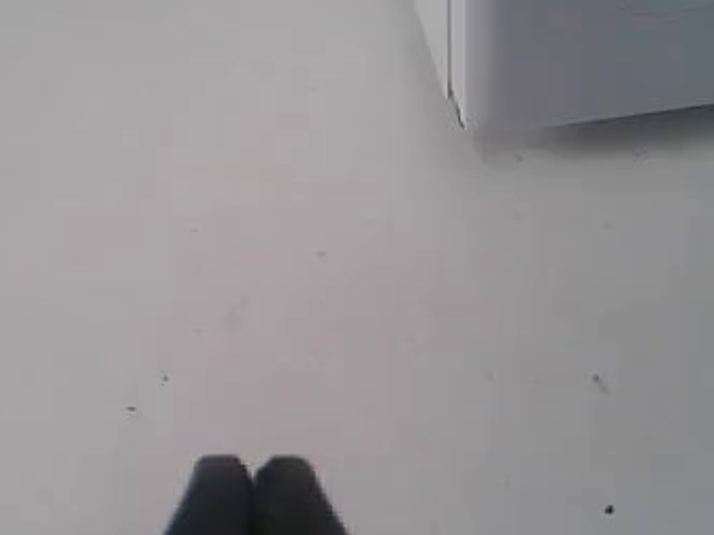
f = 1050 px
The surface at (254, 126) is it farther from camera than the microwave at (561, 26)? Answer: yep
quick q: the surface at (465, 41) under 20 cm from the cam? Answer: nope
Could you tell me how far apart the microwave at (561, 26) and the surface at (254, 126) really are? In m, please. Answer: 0.146 m
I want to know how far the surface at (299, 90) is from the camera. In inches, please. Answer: 19.8 in
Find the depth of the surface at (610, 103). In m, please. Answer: 0.429 m
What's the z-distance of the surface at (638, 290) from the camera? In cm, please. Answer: 38.3 cm
